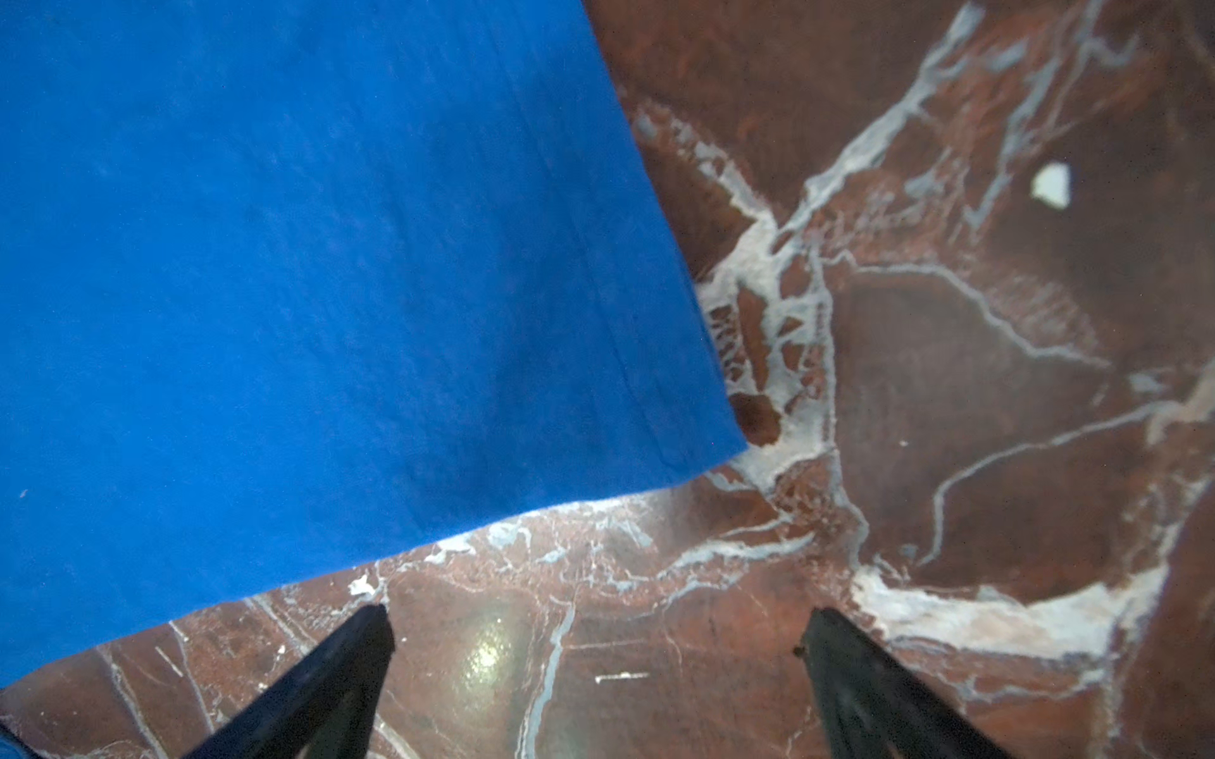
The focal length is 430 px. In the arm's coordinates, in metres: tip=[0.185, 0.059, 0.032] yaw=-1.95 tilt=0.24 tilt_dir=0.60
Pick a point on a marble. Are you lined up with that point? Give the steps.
Marble: pixel (964, 338)
Spot straight below the gripper: (606, 546)
Error right in the picture: about 0.074 m
Error up in the picture: about 0.058 m
Picture right, in the arm's axes = (cos(yaw), sin(yaw)) = (cos(-1.95), sin(-1.95)) = (-0.370, -0.929)
Picture up, in the arm's axes = (-sin(yaw), cos(yaw)) = (0.929, -0.370)
Move = error right * picture right + error up * picture up = 0.074 * (-0.370, -0.929) + 0.058 * (0.929, -0.370) = (0.027, -0.090) m
Target = tip + move = (0.185, 0.059) + (0.027, -0.090) = (0.212, -0.031) m
Length of the move = sqrt(0.027^2 + (-0.090)^2) = 0.094 m
Lined up (within 0.02 m)? 0.094 >= 0.02, so no
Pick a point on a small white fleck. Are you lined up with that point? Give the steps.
Small white fleck: pixel (1052, 180)
Spot straight below the gripper: (606, 546)
Error right in the picture: about 0.080 m
Error up in the picture: about 0.086 m
Picture right, in the arm's axes = (cos(yaw), sin(yaw)) = (cos(-1.95), sin(-1.95)) = (-0.370, -0.929)
Picture up, in the arm's axes = (-sin(yaw), cos(yaw)) = (0.929, -0.370)
Move = error right * picture right + error up * picture up = 0.080 * (-0.370, -0.929) + 0.086 * (0.929, -0.370) = (0.050, -0.106) m
Target = tip + move = (0.185, 0.059) + (0.050, -0.106) = (0.235, -0.047) m
Length of the move = sqrt(0.050^2 + (-0.106)^2) = 0.117 m
Lined up (within 0.02 m)? 0.117 >= 0.02, so no
